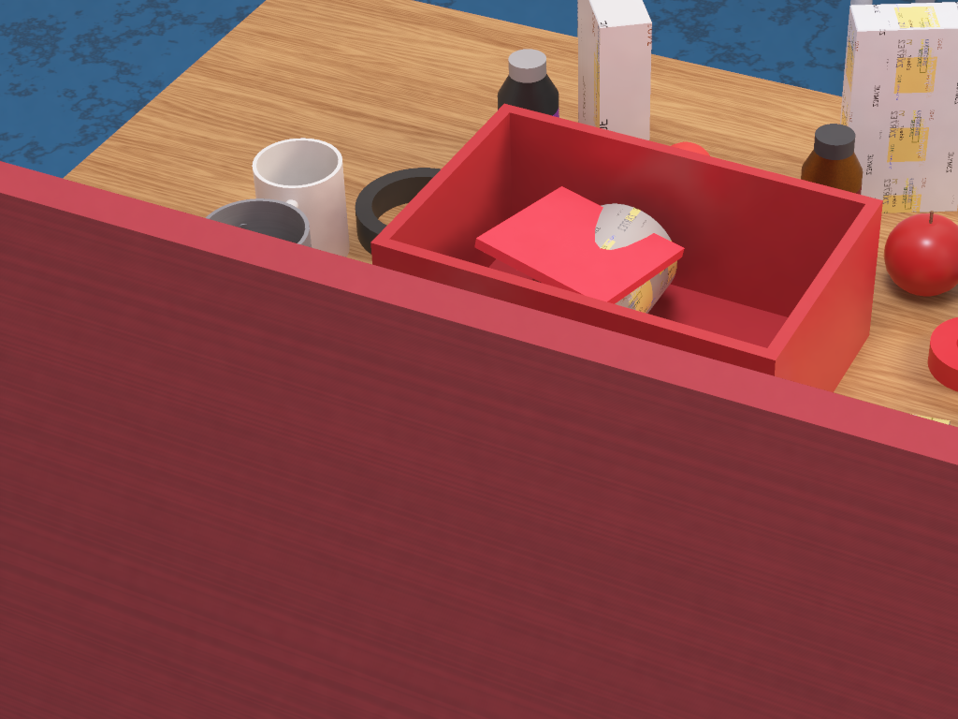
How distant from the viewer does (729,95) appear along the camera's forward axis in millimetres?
1867

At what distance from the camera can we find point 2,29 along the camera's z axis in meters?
3.388

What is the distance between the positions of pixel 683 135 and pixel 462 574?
947 mm

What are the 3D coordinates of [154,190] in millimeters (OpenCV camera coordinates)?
(-265, -138, 1781)

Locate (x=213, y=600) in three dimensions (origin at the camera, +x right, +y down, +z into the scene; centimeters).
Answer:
(-12.6, 11.4, 103.0)

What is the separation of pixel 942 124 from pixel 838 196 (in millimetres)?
184

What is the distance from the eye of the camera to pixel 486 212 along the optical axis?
5.402ft

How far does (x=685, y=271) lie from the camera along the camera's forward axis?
1640 millimetres

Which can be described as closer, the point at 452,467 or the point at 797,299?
the point at 452,467

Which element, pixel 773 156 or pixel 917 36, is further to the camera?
pixel 773 156

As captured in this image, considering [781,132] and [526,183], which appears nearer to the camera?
[526,183]

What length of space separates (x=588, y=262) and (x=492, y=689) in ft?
2.002

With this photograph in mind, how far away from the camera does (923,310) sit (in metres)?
1.624

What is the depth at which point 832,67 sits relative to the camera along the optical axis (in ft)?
10.569

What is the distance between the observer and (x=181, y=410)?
958 millimetres

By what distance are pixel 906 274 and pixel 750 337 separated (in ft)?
0.412

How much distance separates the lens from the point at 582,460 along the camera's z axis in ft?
2.822
